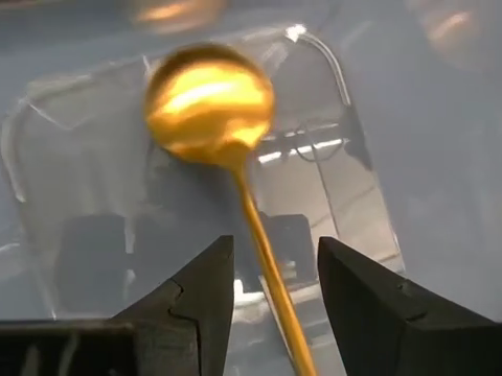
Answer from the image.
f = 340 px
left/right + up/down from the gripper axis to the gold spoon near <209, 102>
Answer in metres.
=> Left: 0.023 m; up: 0.044 m
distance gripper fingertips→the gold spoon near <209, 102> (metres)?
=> Roughly 0.057 m
